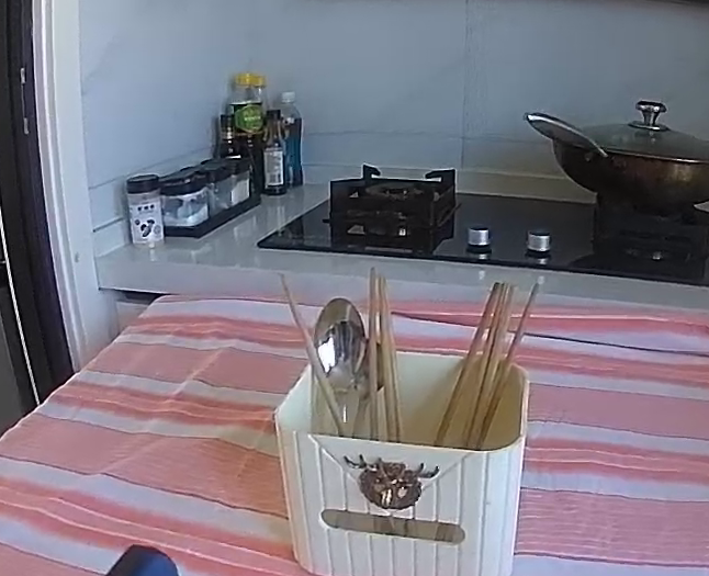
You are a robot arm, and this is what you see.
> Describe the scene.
A cream ribbed container holding wooden chopsticks and a shiny spoon stands on a pink and white striped cloth. Behind it is a pale counter with a black gas stove, and a lidded wok sits on the right burner. Bottles and seasoning jars are grouped in the corner to the left of the stove.
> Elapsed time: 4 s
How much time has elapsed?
4 s
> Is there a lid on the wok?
Yes, there is.
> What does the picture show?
A kitchen with a utensil container on a striped cloth in front of a counter with a gas stove, a wok and seasonings.
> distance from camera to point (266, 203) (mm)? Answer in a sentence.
Relative to the camera, point (266, 203) sits at a depth of 1301 mm.
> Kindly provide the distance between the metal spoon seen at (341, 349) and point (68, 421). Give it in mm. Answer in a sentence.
A straight line from the metal spoon seen at (341, 349) to point (68, 421) would be 356 mm long.
